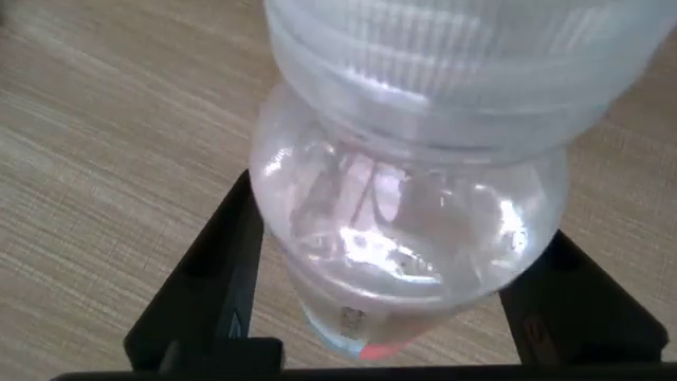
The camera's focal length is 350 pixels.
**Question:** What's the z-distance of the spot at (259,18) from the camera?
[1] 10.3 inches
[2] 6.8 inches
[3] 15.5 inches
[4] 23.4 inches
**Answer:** [1] 10.3 inches

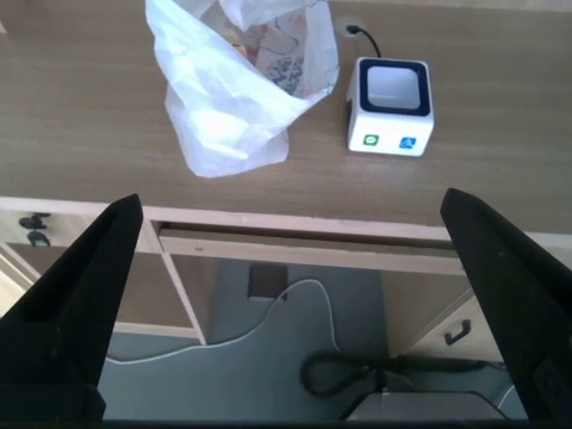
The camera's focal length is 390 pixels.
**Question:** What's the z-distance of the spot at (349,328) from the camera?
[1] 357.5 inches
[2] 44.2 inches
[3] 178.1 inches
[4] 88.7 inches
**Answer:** [2] 44.2 inches

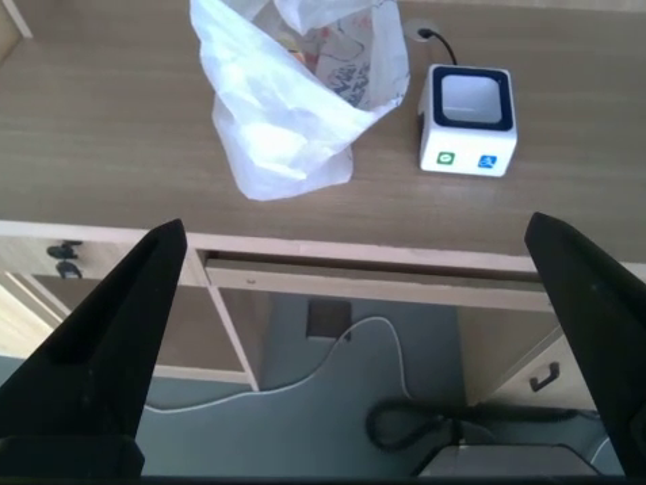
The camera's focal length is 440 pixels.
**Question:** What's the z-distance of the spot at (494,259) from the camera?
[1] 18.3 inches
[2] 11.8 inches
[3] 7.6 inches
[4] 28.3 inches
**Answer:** [1] 18.3 inches

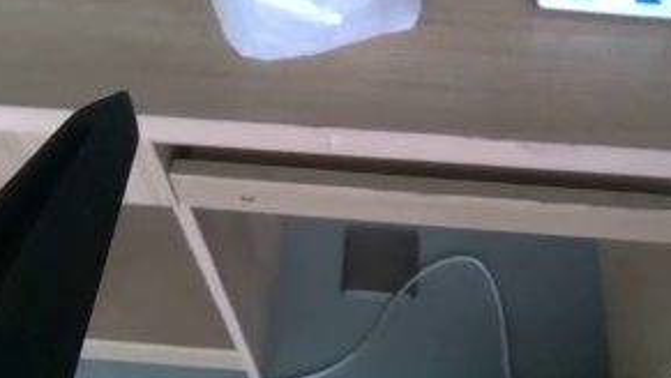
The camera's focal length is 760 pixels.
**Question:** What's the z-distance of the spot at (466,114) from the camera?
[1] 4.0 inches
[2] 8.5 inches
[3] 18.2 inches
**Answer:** [3] 18.2 inches

